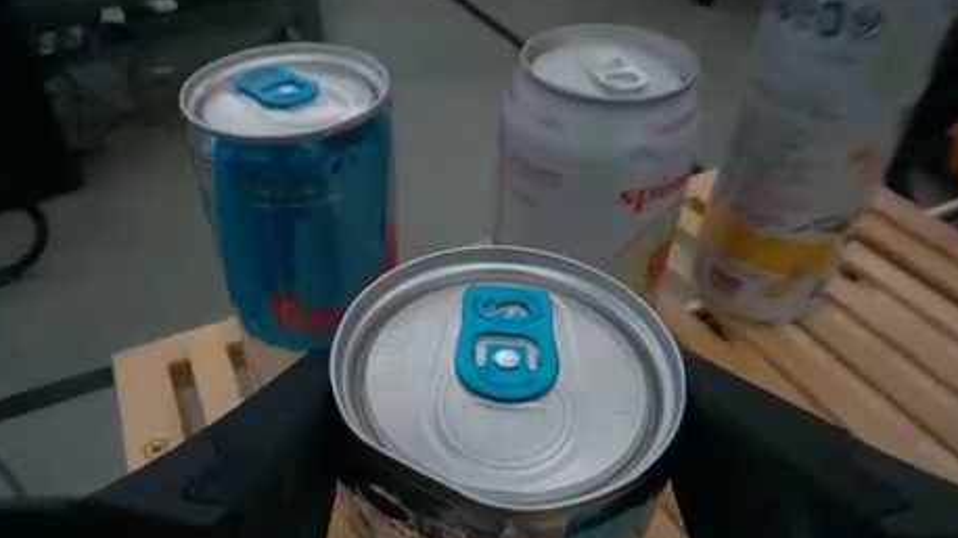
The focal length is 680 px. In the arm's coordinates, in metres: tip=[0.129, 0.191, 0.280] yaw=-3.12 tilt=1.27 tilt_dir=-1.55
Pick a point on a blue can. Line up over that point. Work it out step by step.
Blue can: pixel (498, 455)
Where the gripper would land: (512, 390)
Gap right in the image: about -0.003 m
Gap up in the image: about -0.023 m
Image right, in the arm's axes = (cos(yaw), sin(yaw)) = (cos(-3.12), sin(-3.12)) = (-1.000, -0.022)
Image up, in the arm's axes = (-sin(yaw), cos(yaw)) = (0.022, -1.000)
Move = gap right * image right + gap up * image up = -0.003 * (-1.000, -0.022) + (-0.023) * (0.022, -1.000) = (0.002, 0.023) m
Target = tip + move = (0.129, 0.191) + (0.002, 0.023) = (0.131, 0.214) m
Length of the move = sqrt(0.002^2 + 0.023^2) = 0.023 m
Already lined up (within 0.02 m)? 0.023 >= 0.02, so no
